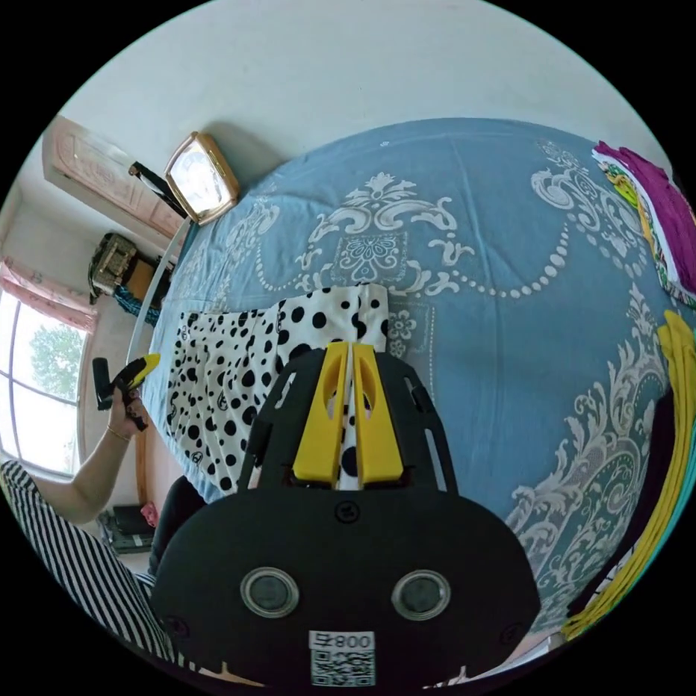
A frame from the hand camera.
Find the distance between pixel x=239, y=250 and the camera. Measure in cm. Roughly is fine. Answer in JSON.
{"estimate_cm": 55}

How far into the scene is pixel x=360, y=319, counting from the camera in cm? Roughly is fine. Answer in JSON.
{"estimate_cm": 26}

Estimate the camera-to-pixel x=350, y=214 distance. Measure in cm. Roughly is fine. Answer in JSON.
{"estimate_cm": 36}

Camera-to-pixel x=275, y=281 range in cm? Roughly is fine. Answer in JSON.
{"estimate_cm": 41}

